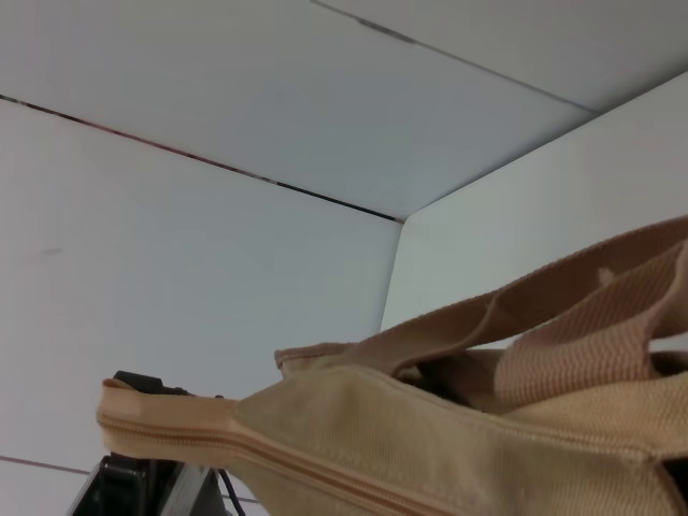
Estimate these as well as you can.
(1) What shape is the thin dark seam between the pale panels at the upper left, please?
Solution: A straight line
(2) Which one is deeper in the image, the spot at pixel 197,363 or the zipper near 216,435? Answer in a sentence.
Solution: Of the zipper near 216,435 and the spot at pixel 197,363, the one with the larger depth is the spot at pixel 197,363.
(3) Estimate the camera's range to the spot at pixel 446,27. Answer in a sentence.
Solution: The depth of the spot at pixel 446,27 is 48.3 cm.
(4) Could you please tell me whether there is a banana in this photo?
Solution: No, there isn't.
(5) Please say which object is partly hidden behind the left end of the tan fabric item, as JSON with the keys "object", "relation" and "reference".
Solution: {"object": "black device", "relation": "partly behind", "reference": "left end of the tan fabric item"}
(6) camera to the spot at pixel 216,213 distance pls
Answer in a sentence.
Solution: The scene depth at the spot at pixel 216,213 is 83.6 cm.
